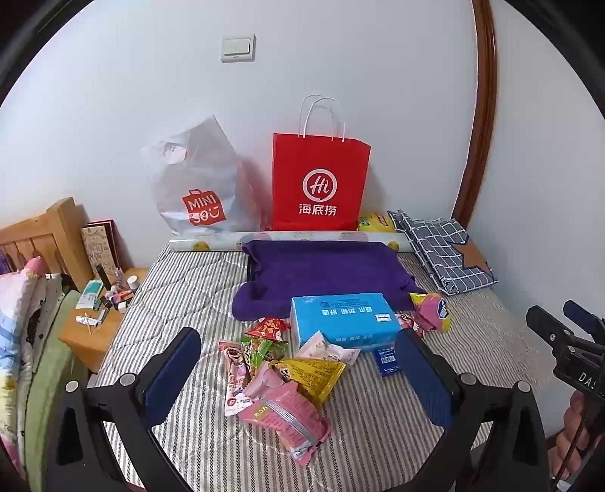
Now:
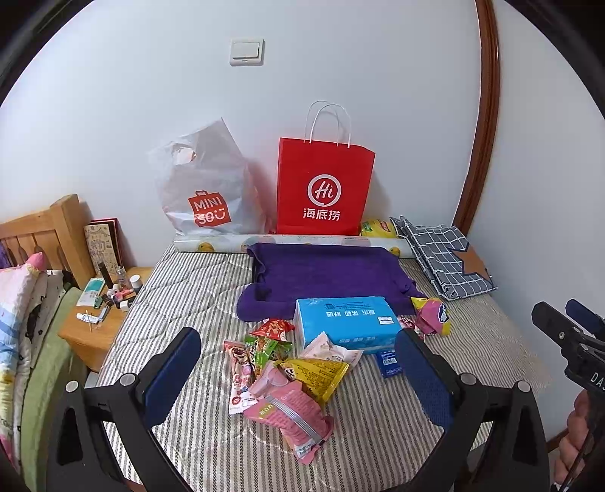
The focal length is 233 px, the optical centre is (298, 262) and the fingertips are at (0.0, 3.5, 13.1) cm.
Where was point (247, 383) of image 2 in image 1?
[242, 384]
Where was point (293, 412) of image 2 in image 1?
[288, 413]
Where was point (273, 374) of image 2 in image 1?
[268, 374]
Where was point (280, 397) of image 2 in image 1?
[275, 399]
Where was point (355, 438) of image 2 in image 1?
[353, 439]
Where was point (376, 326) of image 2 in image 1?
[373, 323]
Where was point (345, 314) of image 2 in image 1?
[341, 312]
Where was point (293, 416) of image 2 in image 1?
[288, 417]
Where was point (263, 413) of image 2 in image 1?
[258, 415]
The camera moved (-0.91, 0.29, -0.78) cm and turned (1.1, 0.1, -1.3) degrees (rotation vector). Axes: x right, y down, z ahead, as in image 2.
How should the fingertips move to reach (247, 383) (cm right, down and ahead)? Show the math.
Match in image 1: (242, 384)
Lens distortion: too large to triangulate
Depth ~ 25.6 cm
Right of the camera ~ -6.3 cm
Down from the camera ~ 14.9 cm
Offset = (right, down, depth) - fingertips = (-6.3, 14.9, 25.6) - (0.0, 3.5, 13.1) = (-6.3, 11.4, 12.5) cm
Between the fingers? no
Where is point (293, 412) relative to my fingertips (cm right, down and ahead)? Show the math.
Match in image 1: (288, 413)
Lens distortion: too large to triangulate
Depth ~ 20.8 cm
Right of the camera ~ -0.6 cm
Down from the camera ~ 15.7 cm
Offset = (right, down, depth) - fingertips = (-0.6, 15.7, 20.8) - (0.0, 3.5, 13.1) = (-0.6, 12.2, 7.7) cm
Between the fingers? no
